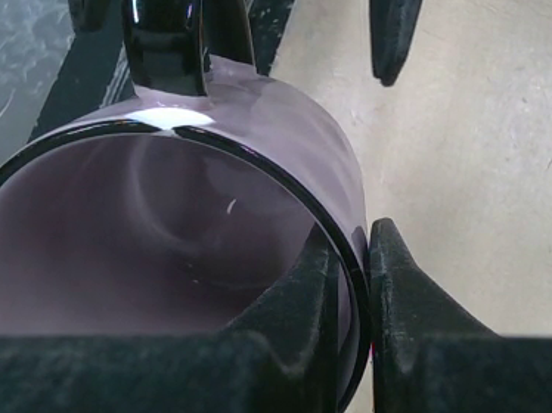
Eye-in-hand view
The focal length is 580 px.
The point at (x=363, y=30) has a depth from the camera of 37 centimeters.
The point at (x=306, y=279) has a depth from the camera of 10 centimeters.
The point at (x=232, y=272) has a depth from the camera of 18 centimeters.
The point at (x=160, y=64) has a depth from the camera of 12 centimeters.
